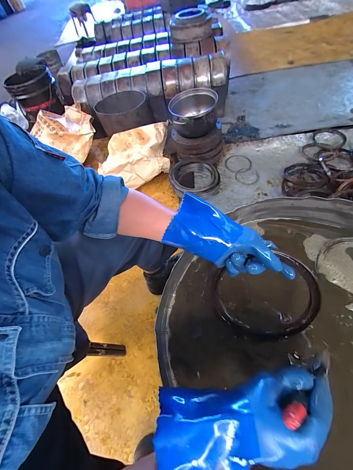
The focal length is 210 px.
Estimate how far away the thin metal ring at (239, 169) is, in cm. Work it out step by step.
Edge pixels: (224, 164), (252, 164)
Real span ≈ 13.3 cm
Span in the image = 252 − 224 = 28 px
Distance = focal length × real span / span in the image = 210 × 13.3 / 28 = 99.8 cm
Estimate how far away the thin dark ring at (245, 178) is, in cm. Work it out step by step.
Edge pixels: (234, 176), (259, 176)
Real span ≈ 11.9 cm
Span in the image = 259 − 234 = 25 px
Distance = focal length × real span / span in the image = 210 × 11.9 / 25 = 100.0 cm
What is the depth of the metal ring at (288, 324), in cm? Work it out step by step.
Edge pixels: (212, 296), (321, 296)
Real span ≈ 20.0 cm
Span in the image = 321 − 212 = 109 px
Distance = focal length × real span / span in the image = 210 × 20.0 / 109 = 38.5 cm
